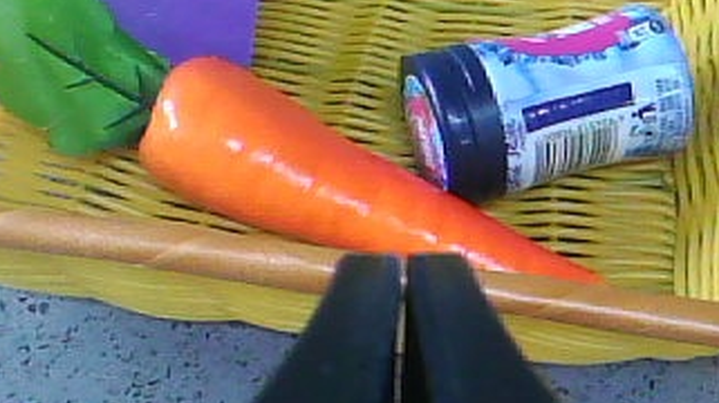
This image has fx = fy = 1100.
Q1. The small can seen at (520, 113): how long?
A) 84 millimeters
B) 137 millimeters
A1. A

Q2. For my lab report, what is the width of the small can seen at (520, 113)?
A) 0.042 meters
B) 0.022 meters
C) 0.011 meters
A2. A

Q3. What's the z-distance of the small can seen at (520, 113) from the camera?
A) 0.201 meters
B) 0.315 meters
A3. B

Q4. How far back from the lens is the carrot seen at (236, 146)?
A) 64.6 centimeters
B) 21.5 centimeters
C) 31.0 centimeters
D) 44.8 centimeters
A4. C

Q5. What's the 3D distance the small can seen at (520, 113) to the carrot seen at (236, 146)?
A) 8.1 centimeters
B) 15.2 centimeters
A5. A

